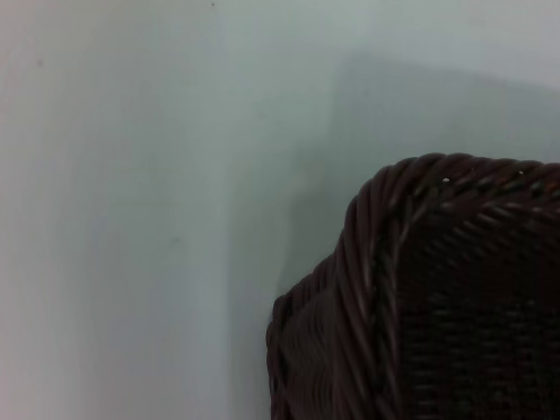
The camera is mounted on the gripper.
Let me know the depth of the spot at column 130, row 103. (Unit: centimetres)
Answer: 25
How far is the spot at column 42, row 57 from me, looking through this camera? (Unit: centimetres)
Answer: 24
Is it the spot at column 137, row 285 or the spot at column 270, row 62 that's closer to the camera?
Answer: spot at column 137, row 285
Any idea how far the spot at column 270, row 62 is from the spot at column 81, row 7? (Unit: centimetres)
Answer: 7
Depth reading at the spot at column 184, row 245? (Unit: centimetres)
Answer: 25
